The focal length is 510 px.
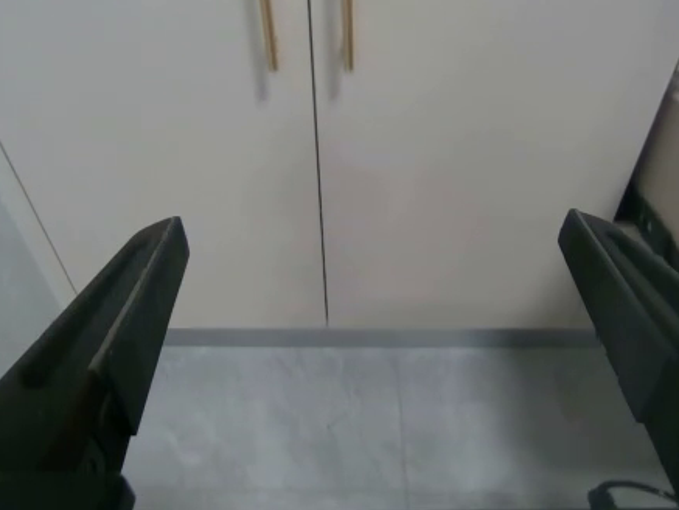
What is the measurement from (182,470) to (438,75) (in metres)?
0.67

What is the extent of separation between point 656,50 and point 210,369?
80.0 cm

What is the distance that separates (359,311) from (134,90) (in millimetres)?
453

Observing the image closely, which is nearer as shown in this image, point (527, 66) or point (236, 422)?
point (527, 66)

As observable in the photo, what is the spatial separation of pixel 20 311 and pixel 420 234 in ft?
1.87

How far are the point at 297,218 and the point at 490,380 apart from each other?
461mm

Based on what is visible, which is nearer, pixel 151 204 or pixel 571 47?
pixel 571 47

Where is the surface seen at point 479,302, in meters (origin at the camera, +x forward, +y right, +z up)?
(0.795, 0.218, -0.075)

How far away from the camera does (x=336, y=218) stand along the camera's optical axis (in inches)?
27.15

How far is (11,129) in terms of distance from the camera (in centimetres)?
60.6

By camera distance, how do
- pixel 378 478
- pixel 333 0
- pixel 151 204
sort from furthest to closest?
pixel 378 478 → pixel 151 204 → pixel 333 0

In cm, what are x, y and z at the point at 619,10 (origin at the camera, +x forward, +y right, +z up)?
(51.1, 28.4, 24.9)

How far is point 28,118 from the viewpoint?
597mm

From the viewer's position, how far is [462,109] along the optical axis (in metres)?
0.58

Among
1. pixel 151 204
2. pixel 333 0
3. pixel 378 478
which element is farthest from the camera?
pixel 378 478

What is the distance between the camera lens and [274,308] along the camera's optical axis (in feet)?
2.66

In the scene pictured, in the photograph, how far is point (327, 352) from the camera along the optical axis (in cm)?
93.2

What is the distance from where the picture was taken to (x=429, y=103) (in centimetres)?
58.0

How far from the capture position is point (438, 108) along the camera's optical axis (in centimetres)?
58.3

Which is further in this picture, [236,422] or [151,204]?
[236,422]

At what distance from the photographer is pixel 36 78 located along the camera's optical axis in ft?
1.85

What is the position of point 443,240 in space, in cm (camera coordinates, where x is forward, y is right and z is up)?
(71.2, 14.5, 2.0)

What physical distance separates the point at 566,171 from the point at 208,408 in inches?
25.89
